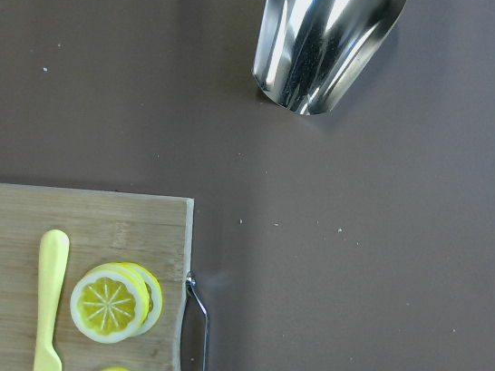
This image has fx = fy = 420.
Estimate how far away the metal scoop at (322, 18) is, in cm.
30.8
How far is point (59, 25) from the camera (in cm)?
35.0
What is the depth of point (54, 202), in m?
0.337
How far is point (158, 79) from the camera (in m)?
0.347
